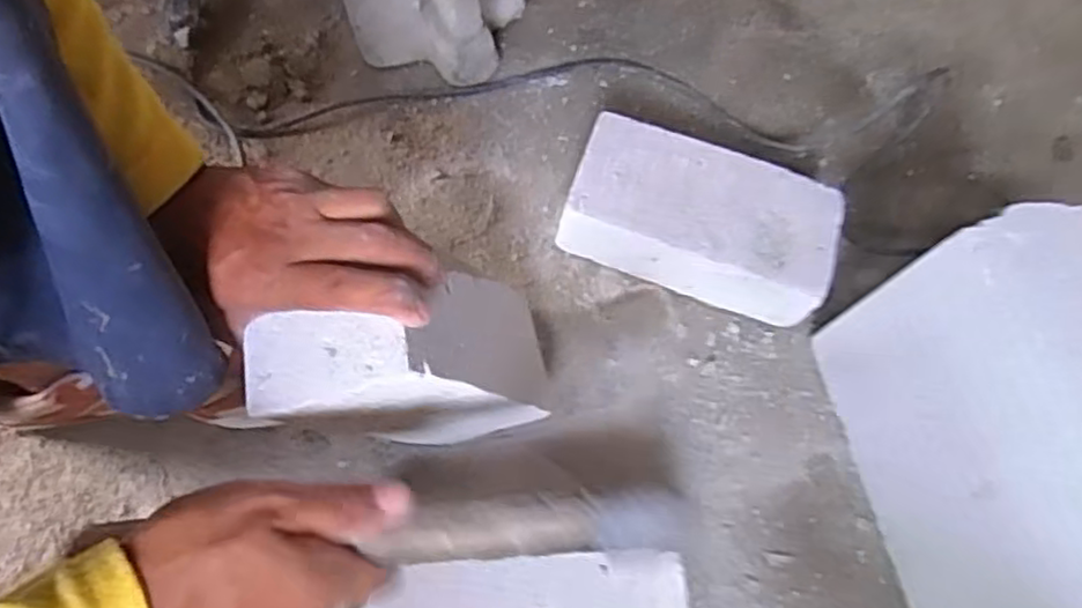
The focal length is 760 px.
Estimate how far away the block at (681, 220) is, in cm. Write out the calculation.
Endpoints: (573, 176), (835, 268)
Real size ≈ 22.2 cm
Apparent size = √((835 - 573)² + (268 - 176)²) = 278 px
Distance from the camera = focal length × real size / apparent size = 760 × 22.2 / 278 = 60.7 cm
